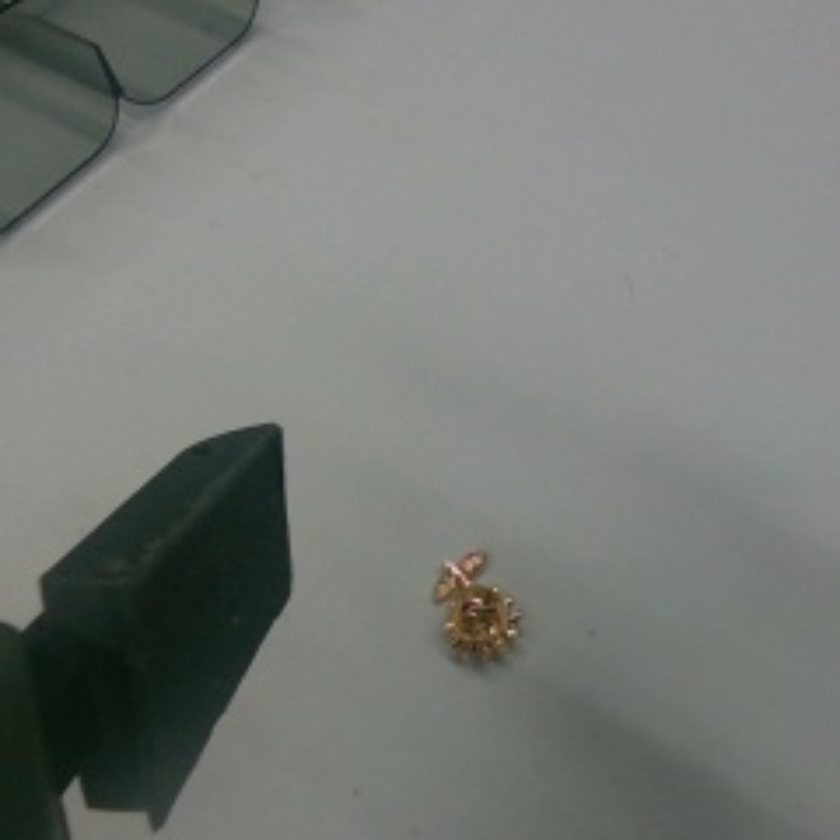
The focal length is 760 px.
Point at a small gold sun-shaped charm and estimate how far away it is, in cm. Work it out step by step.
Pixel: (474, 617)
Opposite edges: (459, 557), (494, 660)
Span in the image = √((494 − 459)² + (660 − 557)²) = 109 px
Actual span ≈ 2.1 cm
Distance from the camera = focal length × actual span ÷ span in the image = 760 × 2.1 ÷ 109 = 14.6 cm
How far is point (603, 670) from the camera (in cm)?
14.5
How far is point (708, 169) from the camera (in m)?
0.212
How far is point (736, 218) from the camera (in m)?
0.203
